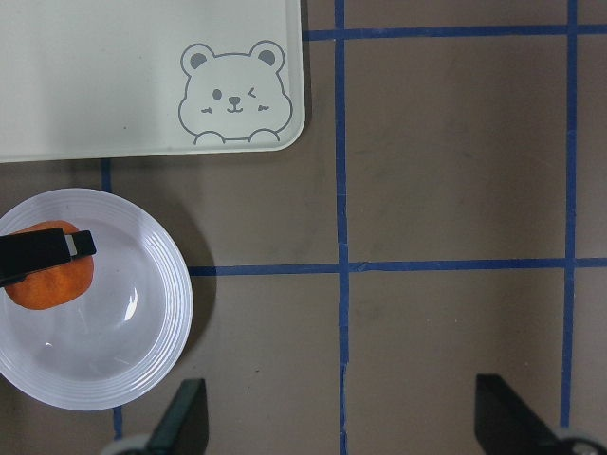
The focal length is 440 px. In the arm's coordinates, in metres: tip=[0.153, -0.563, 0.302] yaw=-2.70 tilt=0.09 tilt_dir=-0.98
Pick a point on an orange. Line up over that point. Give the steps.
Orange: at (49, 288)
Spot straight below the gripper: (322, 279)
Error right in the picture ~ -0.214 m
Error up in the picture ~ 0.014 m, ignoring height (the point only appears below the landing spot because of the viewpoint)
Picture right, in the arm's axes = (cos(yaw), sin(yaw)) = (cos(-2.70), sin(-2.70)) = (-0.904, -0.427)
Picture up, in the arm's axes = (-sin(yaw), cos(yaw)) = (0.427, -0.904)
Move = error right * picture right + error up * picture up = -0.214 * (-0.904, -0.427) + 0.014 * (0.427, -0.904) = (0.199, 0.079) m
New position = tip + move = (0.153, -0.563) + (0.199, 0.079) = (0.352, -0.484) m
Distance to move = sqrt(0.199**2 + 0.079**2) = 0.214 m
Lined up already (within 0.02 m)? 0.214 >= 0.02, so no
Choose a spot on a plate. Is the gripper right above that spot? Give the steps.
Plate: at (91, 353)
Spot straight below the gripper: (322, 279)
Error right in the picture ~ -0.244 m
Error up in the picture ~ -0.072 m
Picture right, in the arm's axes = (cos(yaw), sin(yaw)) = (cos(-2.70), sin(-2.70)) = (-0.904, -0.427)
Picture up, in the arm's axes = (-sin(yaw), cos(yaw)) = (0.427, -0.904)
Move = error right * picture right + error up * picture up = -0.244 * (-0.904, -0.427) + (-0.072) * (0.427, -0.904) = (0.190, 0.169) m
New position = tip + move = (0.153, -0.563) + (0.190, 0.169) = (0.343, -0.394) m
Distance to move = sqrt(0.190**2 + 0.169**2) = 0.254 m
Lined up (within 0.02 m)? 0.254 >= 0.02, so no
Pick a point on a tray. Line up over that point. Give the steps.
Tray: at (136, 78)
Spot straight below the gripper: (322, 279)
Error right in the picture ~ -0.186 m
Error up in the picture ~ 0.212 m
Picture right, in the arm's axes = (cos(yaw), sin(yaw)) = (cos(-2.70), sin(-2.70)) = (-0.904, -0.427)
Picture up, in the arm's axes = (-sin(yaw), cos(yaw)) = (0.427, -0.904)
Move = error right * picture right + error up * picture up = -0.186 * (-0.904, -0.427) + 0.212 * (0.427, -0.904) = (0.259, -0.112) m
New position = tip + move = (0.153, -0.563) + (0.259, -0.112) = (0.412, -0.675) m
Distance to move = sqrt(0.259**2 + (-0.112)**2) = 0.282 m
Lined up already (within 0.02 m)? 0.282 >= 0.02, so no
